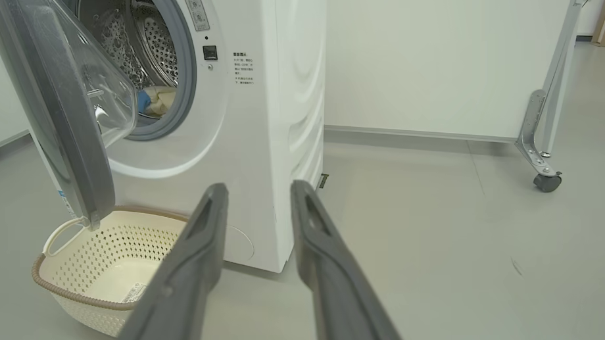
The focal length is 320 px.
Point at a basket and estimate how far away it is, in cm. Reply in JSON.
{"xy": [96, 273], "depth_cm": 71.6}
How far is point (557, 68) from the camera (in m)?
0.91
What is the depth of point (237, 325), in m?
0.60
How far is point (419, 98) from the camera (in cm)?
105.1
